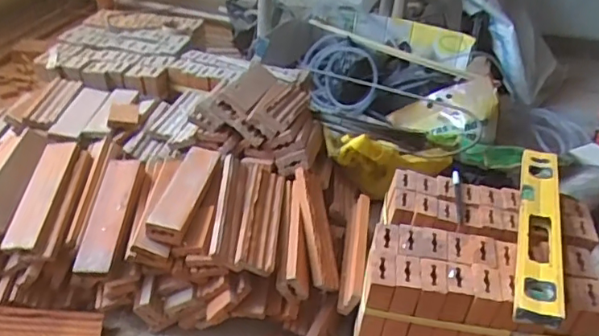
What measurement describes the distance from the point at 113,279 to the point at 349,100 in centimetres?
85.5

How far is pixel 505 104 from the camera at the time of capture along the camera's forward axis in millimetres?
1699

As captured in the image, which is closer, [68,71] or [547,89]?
[68,71]

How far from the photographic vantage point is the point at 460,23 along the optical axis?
1.854 m

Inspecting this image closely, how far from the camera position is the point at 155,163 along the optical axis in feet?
3.516

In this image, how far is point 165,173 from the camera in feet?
3.356

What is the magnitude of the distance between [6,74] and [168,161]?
3.273ft

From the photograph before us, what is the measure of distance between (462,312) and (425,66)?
34.23 inches

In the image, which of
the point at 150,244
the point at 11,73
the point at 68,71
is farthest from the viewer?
the point at 11,73

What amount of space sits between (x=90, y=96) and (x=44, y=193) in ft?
1.207

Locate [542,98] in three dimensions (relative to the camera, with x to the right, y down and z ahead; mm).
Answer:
(755, -217, 1681)

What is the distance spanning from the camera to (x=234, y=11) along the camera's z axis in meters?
1.800

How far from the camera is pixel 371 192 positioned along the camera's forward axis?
1.242m

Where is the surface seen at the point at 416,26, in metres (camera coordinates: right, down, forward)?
(0.332, -0.401, 1.532)

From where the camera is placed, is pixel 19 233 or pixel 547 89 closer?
pixel 19 233

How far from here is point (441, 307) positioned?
0.798 m

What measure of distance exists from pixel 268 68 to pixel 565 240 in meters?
0.731

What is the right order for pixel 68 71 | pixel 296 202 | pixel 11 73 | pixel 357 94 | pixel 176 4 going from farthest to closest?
pixel 176 4
pixel 11 73
pixel 357 94
pixel 68 71
pixel 296 202

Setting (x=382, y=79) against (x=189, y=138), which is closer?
(x=189, y=138)

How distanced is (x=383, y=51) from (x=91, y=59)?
783mm

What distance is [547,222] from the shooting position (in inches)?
34.67

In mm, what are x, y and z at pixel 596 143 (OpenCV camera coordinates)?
(755, -63, 1375)

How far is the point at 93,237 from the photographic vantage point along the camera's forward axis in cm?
90.5
